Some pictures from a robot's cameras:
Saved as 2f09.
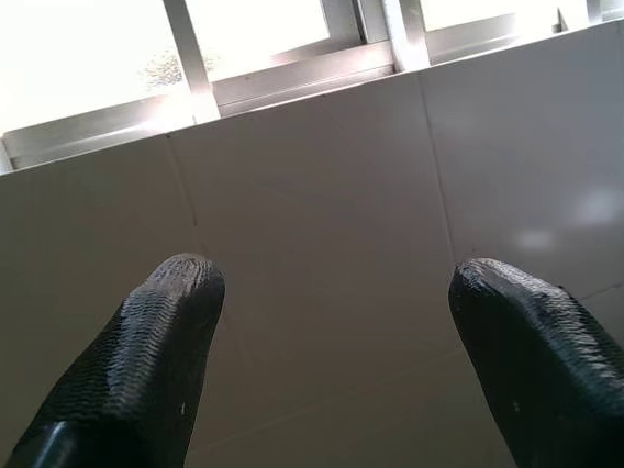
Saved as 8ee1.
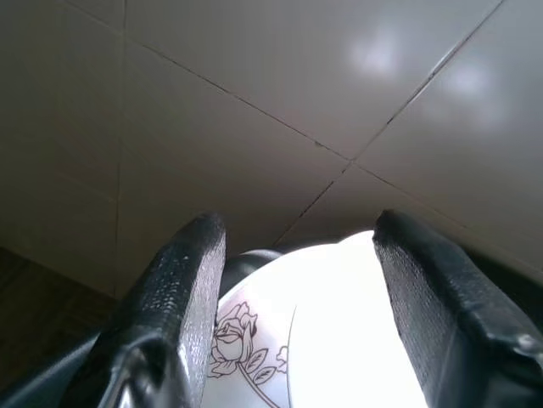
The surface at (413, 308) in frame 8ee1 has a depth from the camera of 7.7cm.
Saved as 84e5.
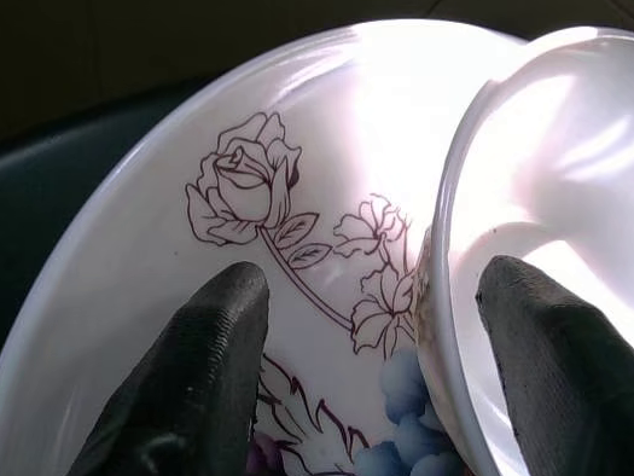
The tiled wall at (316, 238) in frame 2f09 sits 34.0cm from the camera.
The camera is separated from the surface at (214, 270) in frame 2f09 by 9.7cm.
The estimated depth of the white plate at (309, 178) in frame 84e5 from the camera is 14.0cm.
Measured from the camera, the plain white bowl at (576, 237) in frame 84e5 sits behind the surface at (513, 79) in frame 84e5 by 3.8cm.
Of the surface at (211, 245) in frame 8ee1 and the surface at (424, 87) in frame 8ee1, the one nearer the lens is the surface at (211, 245) in frame 8ee1.
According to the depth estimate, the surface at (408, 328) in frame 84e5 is 13.9cm from the camera.
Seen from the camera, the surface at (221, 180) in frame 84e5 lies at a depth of 12.4cm.
